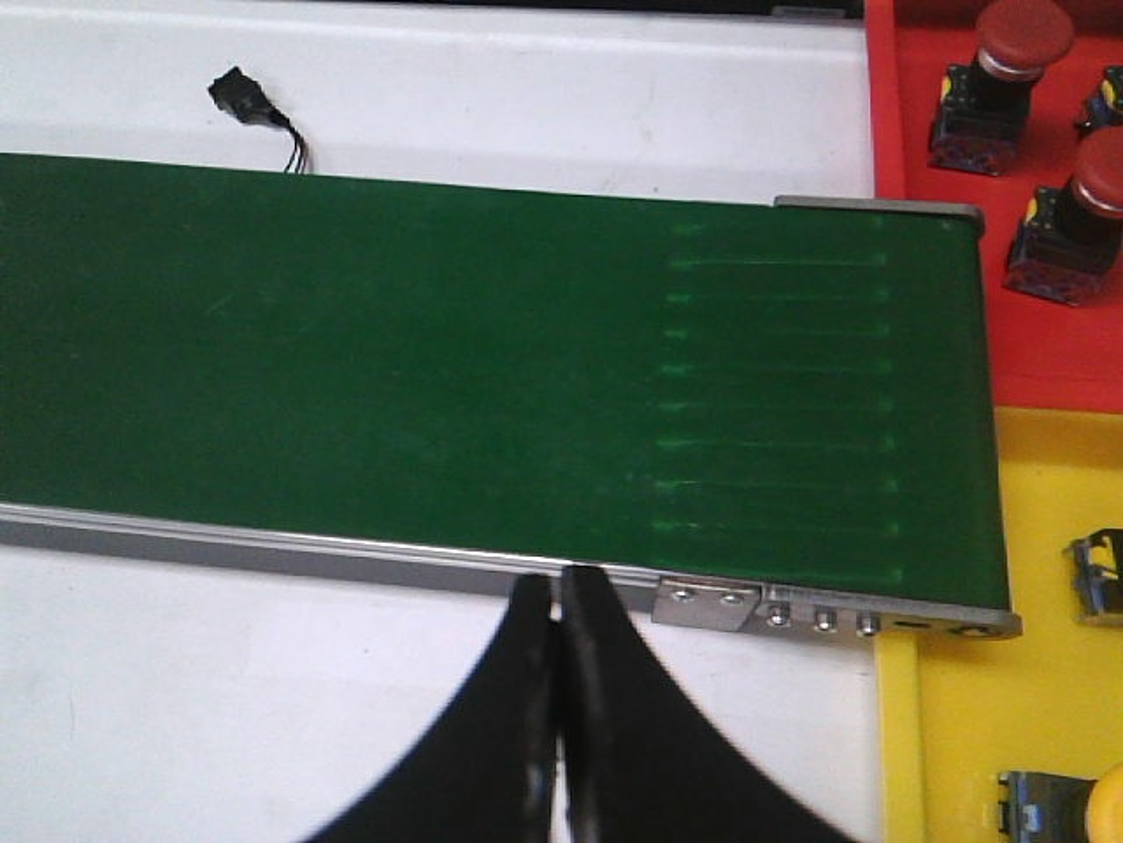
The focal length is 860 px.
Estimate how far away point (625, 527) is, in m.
0.29
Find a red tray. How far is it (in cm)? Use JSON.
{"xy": [1055, 352], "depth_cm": 37.9}
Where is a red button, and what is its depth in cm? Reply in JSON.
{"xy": [1023, 34], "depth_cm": 35.7}
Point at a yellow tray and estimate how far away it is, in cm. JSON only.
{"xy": [972, 710], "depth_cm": 32.2}
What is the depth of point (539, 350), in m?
0.32
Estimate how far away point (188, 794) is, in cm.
32.8
